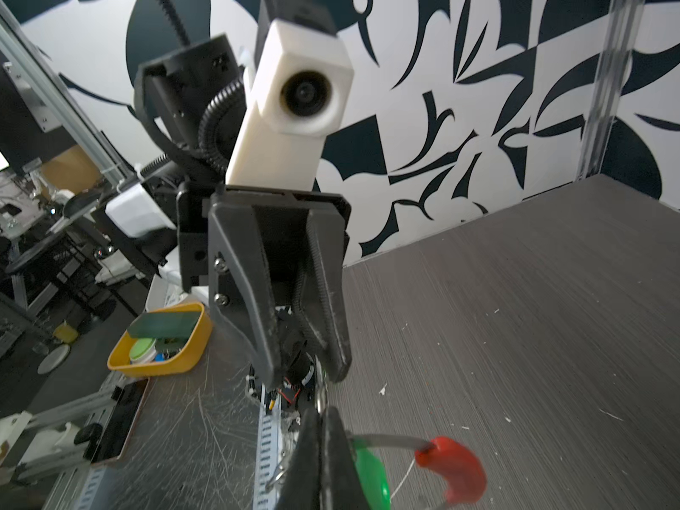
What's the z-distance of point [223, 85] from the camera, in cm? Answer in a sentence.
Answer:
The camera is separated from point [223, 85] by 18.4 centimeters.
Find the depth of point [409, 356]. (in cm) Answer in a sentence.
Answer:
As far as I can tell, point [409, 356] is 52.1 centimeters from the camera.
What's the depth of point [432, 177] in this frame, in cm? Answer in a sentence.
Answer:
The image puts point [432, 177] at a depth of 72.0 centimeters.
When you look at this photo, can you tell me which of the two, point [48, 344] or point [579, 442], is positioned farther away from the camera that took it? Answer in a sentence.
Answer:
Out of point [48, 344] and point [579, 442], the one further from the camera is point [48, 344].
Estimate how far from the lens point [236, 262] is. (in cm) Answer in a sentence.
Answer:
Point [236, 262] sits 12.2 centimeters from the camera.
